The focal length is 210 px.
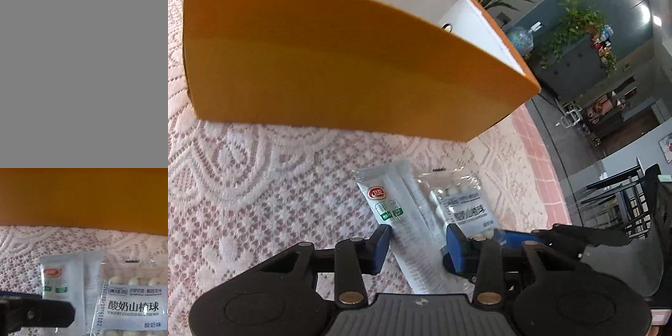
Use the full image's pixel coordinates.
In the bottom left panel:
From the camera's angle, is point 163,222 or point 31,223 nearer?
point 163,222

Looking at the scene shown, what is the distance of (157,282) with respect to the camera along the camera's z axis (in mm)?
147

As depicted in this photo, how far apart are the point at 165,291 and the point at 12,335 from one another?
148mm

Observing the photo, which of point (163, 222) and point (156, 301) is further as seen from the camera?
point (163, 222)

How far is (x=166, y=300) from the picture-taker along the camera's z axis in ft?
0.451

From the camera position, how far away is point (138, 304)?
141 millimetres

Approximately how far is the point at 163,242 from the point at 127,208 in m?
0.054

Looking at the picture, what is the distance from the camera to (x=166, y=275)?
0.150m

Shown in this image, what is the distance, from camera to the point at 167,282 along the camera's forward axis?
145mm

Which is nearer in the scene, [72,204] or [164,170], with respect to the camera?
[164,170]

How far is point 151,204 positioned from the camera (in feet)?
0.611

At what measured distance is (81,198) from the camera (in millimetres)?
204

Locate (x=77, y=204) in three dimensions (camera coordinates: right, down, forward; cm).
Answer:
(-0.8, -4.8, 21.3)

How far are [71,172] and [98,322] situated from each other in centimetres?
12.6

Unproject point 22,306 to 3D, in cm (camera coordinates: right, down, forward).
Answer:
(-3.5, 2.9, 11.3)

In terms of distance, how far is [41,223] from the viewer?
257 mm

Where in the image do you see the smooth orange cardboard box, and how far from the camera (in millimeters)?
(99, 194), 193 millimeters

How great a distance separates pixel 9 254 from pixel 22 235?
0.028m
